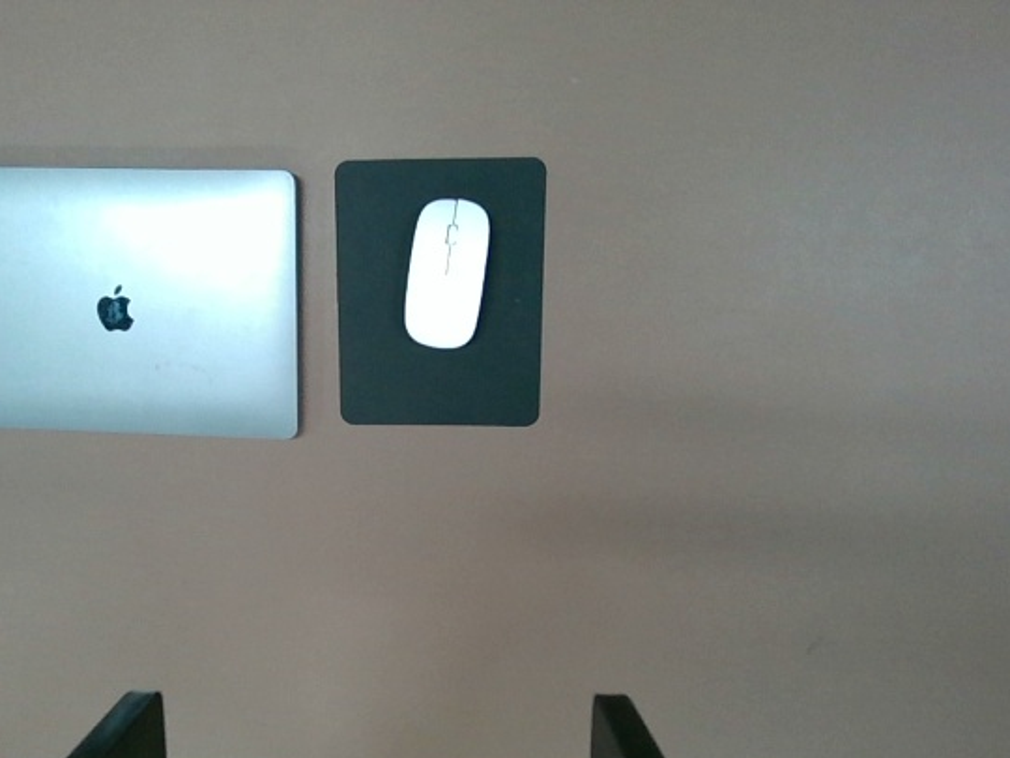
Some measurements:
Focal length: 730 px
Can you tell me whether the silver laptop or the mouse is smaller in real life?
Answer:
mouse
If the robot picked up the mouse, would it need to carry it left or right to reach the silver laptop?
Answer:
left
